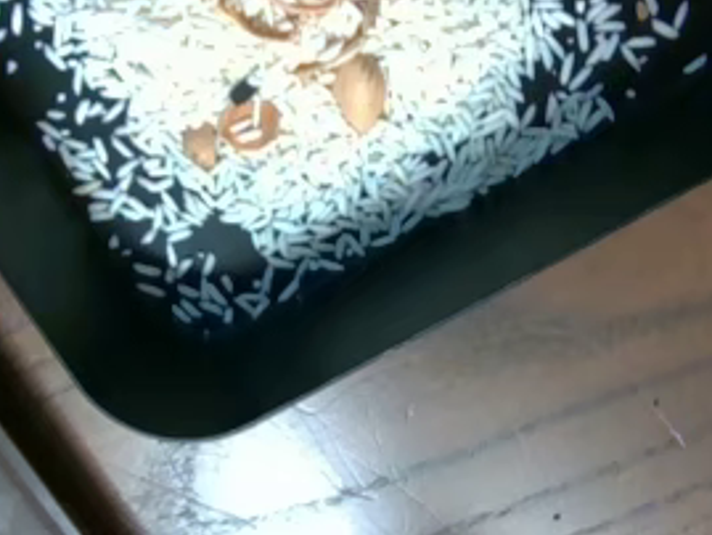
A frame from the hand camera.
Operator: Which one is closer up, the surface at (340,422) or the surface at (25,149)?
Robot: surface at (25,149)
Operator: Distance of the surface at (183,146) from the lens (inches)?
Robot: 7.8
Operator: delta depth the surface at (51,520) vs the surface at (141,406) (inches)?
Robot: 1.6
Operator: Looking at this photo, what's the depth of the surface at (41,403) (inches)?
Robot: 8.6
Operator: Along the viewing direction, how far away is the surface at (361,43) (inches)?
Robot: 7.6
Operator: Give an estimate of the distance between the surface at (361,43) and the surface at (25,149). [inches]
Robot: 3.2
